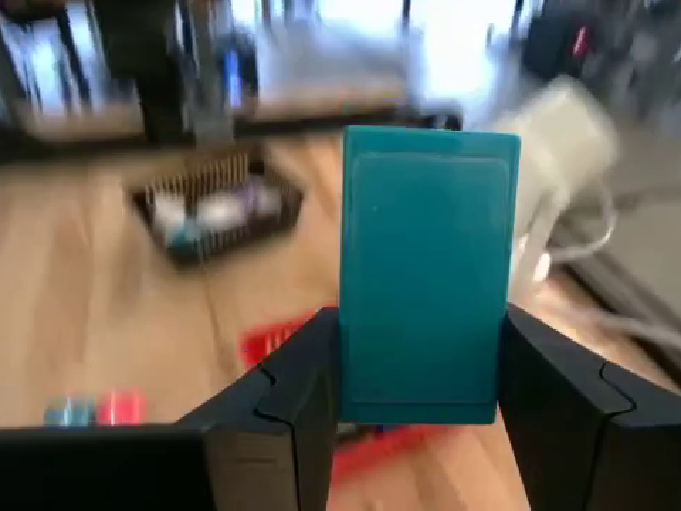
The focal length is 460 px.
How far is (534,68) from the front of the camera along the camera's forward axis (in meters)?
3.238

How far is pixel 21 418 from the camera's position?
0.344 meters

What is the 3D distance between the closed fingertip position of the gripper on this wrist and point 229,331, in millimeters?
324

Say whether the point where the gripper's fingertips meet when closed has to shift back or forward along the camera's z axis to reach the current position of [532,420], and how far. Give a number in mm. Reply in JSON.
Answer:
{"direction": "back", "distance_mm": 28}

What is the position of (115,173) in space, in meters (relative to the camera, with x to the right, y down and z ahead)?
(-0.281, -0.103, 0.603)

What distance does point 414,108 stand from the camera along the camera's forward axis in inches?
28.71

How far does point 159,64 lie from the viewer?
0.560 meters

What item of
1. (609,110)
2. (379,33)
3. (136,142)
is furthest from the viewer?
(379,33)

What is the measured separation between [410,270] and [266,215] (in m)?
0.389

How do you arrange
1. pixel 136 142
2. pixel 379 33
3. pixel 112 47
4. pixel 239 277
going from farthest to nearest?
pixel 379 33 > pixel 136 142 > pixel 112 47 > pixel 239 277

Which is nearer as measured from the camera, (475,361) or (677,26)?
(475,361)

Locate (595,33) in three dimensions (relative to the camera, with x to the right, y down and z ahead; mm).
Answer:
(1774, -1547, 3026)

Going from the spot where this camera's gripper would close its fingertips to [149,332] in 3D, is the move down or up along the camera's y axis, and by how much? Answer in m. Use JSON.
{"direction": "down", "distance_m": 0.048}

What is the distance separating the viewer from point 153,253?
0.485 metres

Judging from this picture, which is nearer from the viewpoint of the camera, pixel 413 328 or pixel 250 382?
pixel 250 382

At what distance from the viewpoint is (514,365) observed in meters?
0.087

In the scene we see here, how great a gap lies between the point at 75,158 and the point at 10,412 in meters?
0.367

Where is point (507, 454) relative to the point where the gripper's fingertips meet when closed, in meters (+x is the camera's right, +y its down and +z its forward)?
(0.100, 0.126, 0.214)

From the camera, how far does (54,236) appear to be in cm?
50.4

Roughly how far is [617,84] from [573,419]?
3960 mm

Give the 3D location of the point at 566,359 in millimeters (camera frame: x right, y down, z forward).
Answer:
(38, 17, 74)

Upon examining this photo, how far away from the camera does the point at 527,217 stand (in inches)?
15.36

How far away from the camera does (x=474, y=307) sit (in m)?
0.097

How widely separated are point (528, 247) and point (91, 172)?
0.531 m

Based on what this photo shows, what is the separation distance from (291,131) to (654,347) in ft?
1.743

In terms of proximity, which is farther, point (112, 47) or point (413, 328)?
point (112, 47)

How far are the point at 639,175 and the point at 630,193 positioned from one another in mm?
250
